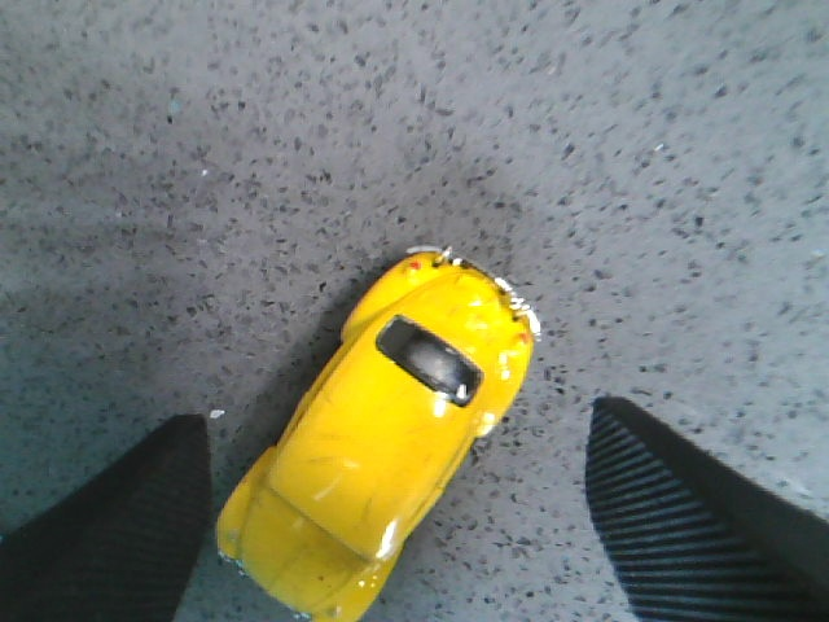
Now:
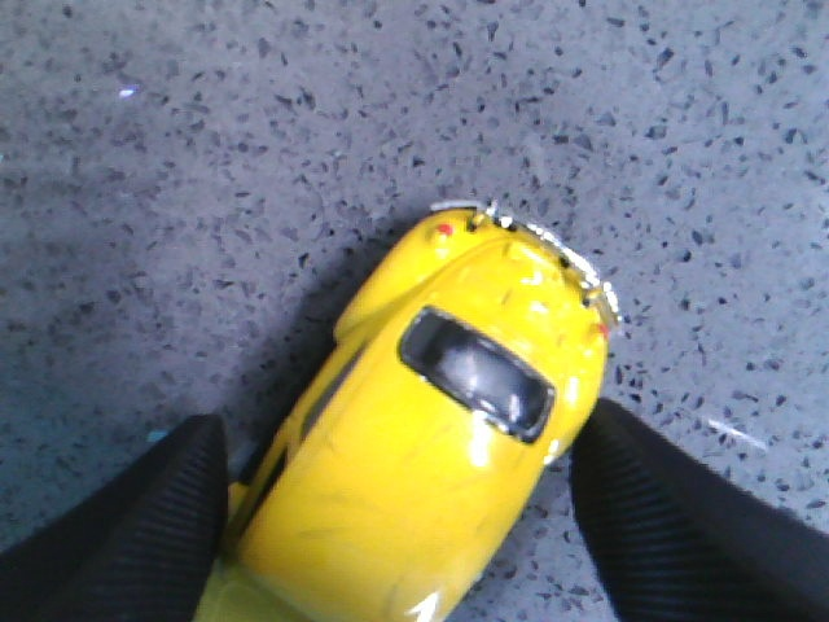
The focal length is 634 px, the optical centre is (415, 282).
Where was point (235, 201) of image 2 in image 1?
[276, 245]
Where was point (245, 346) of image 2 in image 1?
[281, 348]
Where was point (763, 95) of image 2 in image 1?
[639, 175]
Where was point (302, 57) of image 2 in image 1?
[324, 149]
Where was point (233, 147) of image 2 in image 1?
[276, 209]
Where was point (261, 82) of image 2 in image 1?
[296, 166]
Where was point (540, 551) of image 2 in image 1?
[495, 509]
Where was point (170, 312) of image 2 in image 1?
[229, 323]
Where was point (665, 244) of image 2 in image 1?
[575, 278]
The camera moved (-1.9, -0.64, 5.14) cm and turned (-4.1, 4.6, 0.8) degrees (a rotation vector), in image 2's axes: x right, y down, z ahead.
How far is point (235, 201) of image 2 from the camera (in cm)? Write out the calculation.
Match in image 1: (276, 245)
Lens distortion: small
Corrected for the turn = (276, 245) rotated by (4.1, -4.6, -0.8) degrees = (220, 200)
Shift in x = 220 - 235 = -15 px
Pixels from centre = 220 - 415 = -195 px
Depth = (focal length * move right - pixels from centre * move ahead) / shift = (634 * (-1.9) - (-195) * 5.14) / (-15) = (-1204.6 - (-1002.3)) / (-15) = -202.3 / (-15) = 13.5 cm
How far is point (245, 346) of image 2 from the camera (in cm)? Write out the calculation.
Match in image 1: (281, 348)
Lens distortion: small
Corrected for the turn = (281, 348) rotated by (4.1, -4.6, -0.8) degrees = (228, 306)
Shift in y = 306 - 346 = -40 px
Pixels from centre = 306 - 282 = 24 px
Depth = (focal length * move down - pixels from centre * move ahead) / shift = (634 * (-0.64) - 24 * 5.14) / (-40) = (-405.76 - 123.36) / (-40) = -529.12 / (-40) = 13.2 cm
